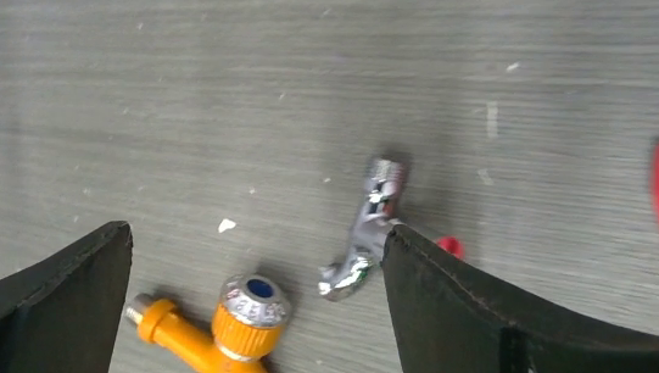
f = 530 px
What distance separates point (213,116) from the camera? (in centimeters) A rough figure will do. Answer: Point (213,116) sits about 30 cm away.
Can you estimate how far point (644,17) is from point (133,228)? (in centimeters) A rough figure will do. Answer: approx 29 cm
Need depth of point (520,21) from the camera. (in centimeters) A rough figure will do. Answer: About 24 cm from the camera.
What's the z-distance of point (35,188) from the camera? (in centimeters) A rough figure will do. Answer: Looks like 35 cm.
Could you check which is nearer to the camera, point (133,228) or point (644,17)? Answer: Point (644,17) is in front.
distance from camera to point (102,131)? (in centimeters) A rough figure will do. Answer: Approximately 32 cm.
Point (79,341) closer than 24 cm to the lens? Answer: Yes
